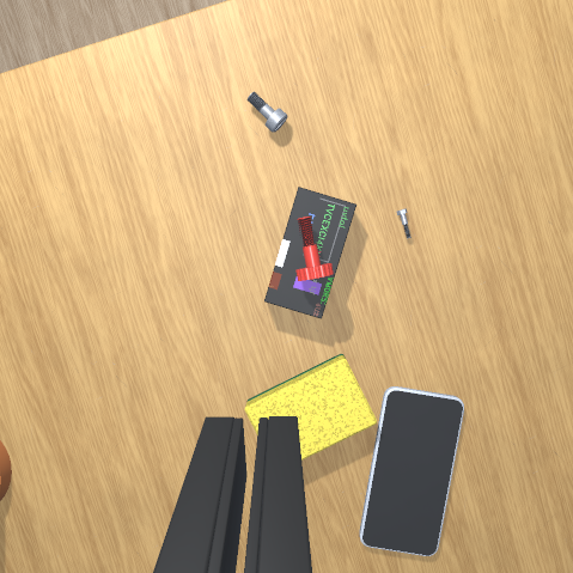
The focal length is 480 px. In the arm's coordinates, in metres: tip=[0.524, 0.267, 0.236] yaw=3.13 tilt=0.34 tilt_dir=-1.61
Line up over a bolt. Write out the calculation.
Bolt: at (311, 254)
Going straight down, the gripper lands at: (280, 306)
Error right in the picture ≈ 0.025 m
Error up in the picture ≈ 0.043 m
Picture right, in the arm's axes = (cos(yaw), sin(yaw)) = (cos(3.13), sin(3.13)) = (-1.000, 0.012)
Picture up, in the arm's axes = (-sin(yaw), cos(yaw)) = (-0.012, -1.000)
Move = error right × picture right + error up × picture up = 0.025 × (-1.000, 0.012) + 0.043 × (-0.012, -1.000) = (-0.026, -0.043) m
New position = tip + move = (0.524, 0.267) + (-0.026, -0.043) = (0.498, 0.224) m
Length of the move = √((-0.026)² + (-0.043)²) = 0.050 m
Lined up to begin with (within 0.02 m)? 0.050 ≥ 0.02, so no
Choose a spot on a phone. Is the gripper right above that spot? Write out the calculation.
Phone: at (410, 470)
Going straight down, the gripper lands at: (280, 306)
Error right in the picture ≈ 0.113 m
Error up in the picture ≈ -0.151 m
Picture right, in the arm's axes = (cos(yaw), sin(yaw)) = (cos(3.13), sin(3.13)) = (-1.000, 0.012)
Picture up, in the arm's axes = (-sin(yaw), cos(yaw)) = (-0.012, -1.000)
Move = error right × picture right + error up × picture up = 0.113 × (-1.000, 0.012) + (-0.151) × (-0.012, -1.000) = (-0.111, 0.152) m
New position = tip + move = (0.524, 0.267) + (-0.111, 0.152) = (0.413, 0.419) m
Length of the move = √((-0.111)² + 0.152²) = 0.188 m
Lined up (within 0.02 m)? 0.188 ≥ 0.02, so no
